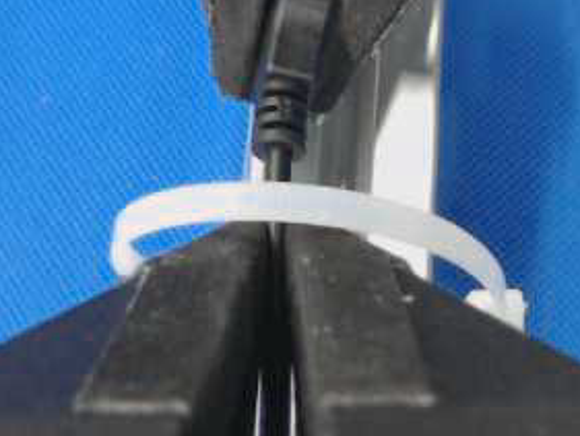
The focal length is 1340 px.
Query: From where this photo was taken, how far away is the spot at (x=15, y=224) in millimetres?
Result: 234
Query: I need the actual distance from the spot at (x=302, y=48) to the spot at (x=244, y=135), not the on-screen one. Report lengths in millimetres.
Result: 89
Query: How far from the camera would you say the spot at (x=302, y=48) is in millimetres?
Result: 158
Query: i need the depth for the spot at (x=145, y=27)
Report lengths in millimetres.
Result: 253
Query: Along the viewing direction, how far away is the spot at (x=548, y=306) in millimetres?
Result: 235
Query: what depth is the spot at (x=496, y=226) at
Report lengths in millimetres.
Result: 241
Query: Let me know the depth of the spot at (x=244, y=135). Report lengths in millimetres.
Result: 247
Query: Please tell me the depth of the spot at (x=9, y=248) as seen from the camera. Report lengths in millimetres.
Result: 232
